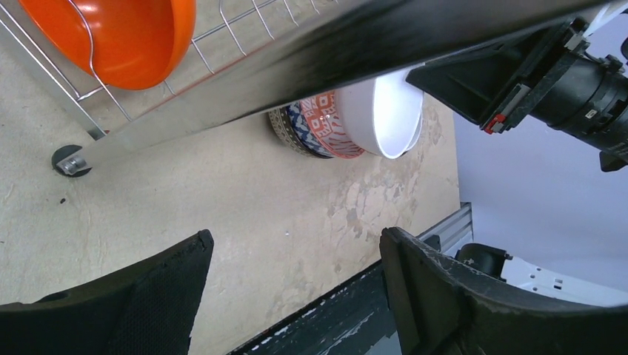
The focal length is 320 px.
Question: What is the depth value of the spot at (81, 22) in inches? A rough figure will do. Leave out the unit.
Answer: 8

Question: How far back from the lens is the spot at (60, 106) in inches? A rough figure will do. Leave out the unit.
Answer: 9

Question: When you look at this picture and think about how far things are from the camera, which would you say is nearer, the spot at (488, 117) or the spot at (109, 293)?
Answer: spot at (109, 293)

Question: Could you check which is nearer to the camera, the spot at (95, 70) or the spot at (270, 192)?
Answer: spot at (95, 70)

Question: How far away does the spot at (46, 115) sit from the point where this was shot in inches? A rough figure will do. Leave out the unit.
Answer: 9

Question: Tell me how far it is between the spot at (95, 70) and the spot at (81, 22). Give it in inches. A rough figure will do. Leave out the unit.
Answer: 1

